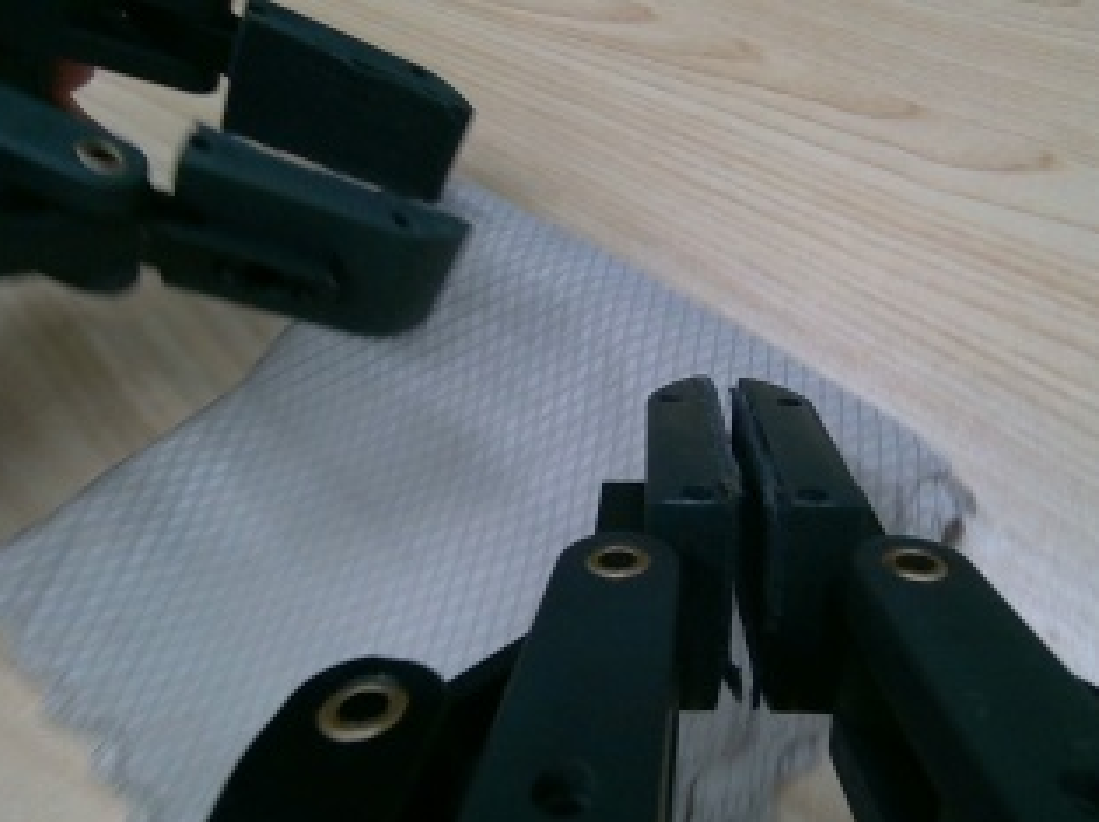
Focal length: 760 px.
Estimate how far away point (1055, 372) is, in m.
0.139
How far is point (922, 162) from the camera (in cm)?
17.2
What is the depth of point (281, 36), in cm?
13.5
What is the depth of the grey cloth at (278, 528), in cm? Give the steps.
Real size ≈ 14.8 cm
Opposite edges: (13, 636), (750, 339)
Size in the image = sqrt((750 - 13)^2 + (636 - 339)^2) = 795 px
Depth = focal length * real size / size in the image = 760 * 14.8 / 795 = 14.1 cm
